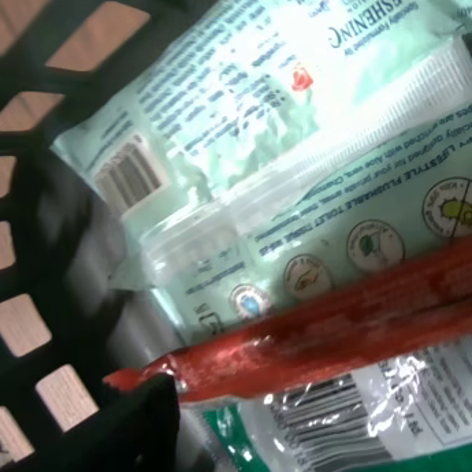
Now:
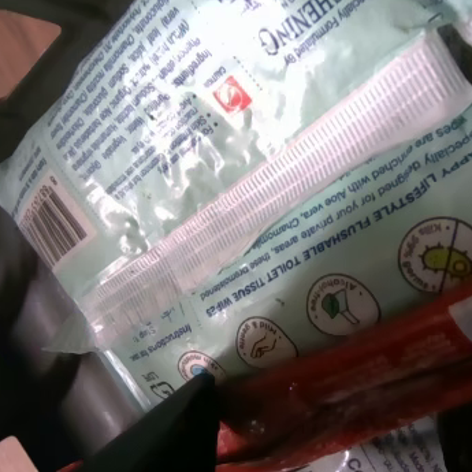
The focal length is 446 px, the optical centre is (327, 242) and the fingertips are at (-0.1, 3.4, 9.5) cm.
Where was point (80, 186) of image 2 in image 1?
[161, 144]
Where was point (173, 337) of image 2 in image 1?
[227, 272]
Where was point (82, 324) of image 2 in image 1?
[142, 264]
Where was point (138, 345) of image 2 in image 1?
[195, 280]
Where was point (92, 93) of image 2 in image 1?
[182, 69]
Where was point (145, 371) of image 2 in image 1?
[198, 303]
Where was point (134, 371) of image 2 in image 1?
[185, 305]
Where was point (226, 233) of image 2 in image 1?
[282, 187]
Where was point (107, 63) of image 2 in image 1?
[198, 45]
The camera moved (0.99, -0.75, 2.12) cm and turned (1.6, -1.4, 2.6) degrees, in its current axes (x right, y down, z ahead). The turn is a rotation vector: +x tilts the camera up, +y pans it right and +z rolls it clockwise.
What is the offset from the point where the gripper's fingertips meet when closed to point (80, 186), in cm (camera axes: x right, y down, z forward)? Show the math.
Same point in image 1: (161, 144)
Lens distortion: small
Without the rotation = (161, 144) rotated by (-1.6, 1.4, -2.6) degrees = (170, 165)
Shift in x = 170 - 80 = 90 px
Pixels from centre = 170 - 327 = -157 px
Depth = (focal length * move right - pixels from centre * move ahead) / shift = (446 * 0.99 - (-157) * 2.12) / 90 = (441.54 - (-332.84)) / 90 = 774.38 / 90 = 8.6 cm
Right of the camera = (x - centre x) * depth / focal length = (80 - 327) * 8.6 / 446 = -4.8 cm
Down from the camera = (y - centre y) * depth / focal length = (186 - 242) * 8.6 / 446 = -1.1 cm
Offset = (right, down, depth) - fingertips = (-4.8, -1.1, 8.6) - (-0.1, 3.4, 9.5) = (-4.7, -4.5, -0.9) cm
Is that point where the fingertips would close? no
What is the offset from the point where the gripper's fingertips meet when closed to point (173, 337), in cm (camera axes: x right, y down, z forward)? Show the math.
Same point in image 1: (227, 272)
Lens distortion: small
Without the rotation = (227, 272) rotated by (-1.6, 1.4, -2.6) degrees = (240, 289)
Shift in x = 240 - 173 = 67 px
Pixels from centre = 240 - 327 = -87 px
Depth = (focal length * move right - pixels from centre * move ahead) / shift = (446 * 0.99 - (-87) * 2.12) / 67 = (441.54 - (-184.44)) / 67 = 625.98 / 67 = 9.3 cm
Right of the camera = (x - centre x) * depth / focal length = (173 - 327) * 9.3 / 446 = -3.2 cm
Down from the camera = (y - centre y) * depth / focal length = (337 - 242) * 9.3 / 446 = 2.0 cm
Offset = (right, down, depth) - fingertips = (-3.2, 2.0, 9.3) - (-0.1, 3.4, 9.5) = (-3.1, -1.4, -0.2) cm
Is that point where the fingertips would close? maybe
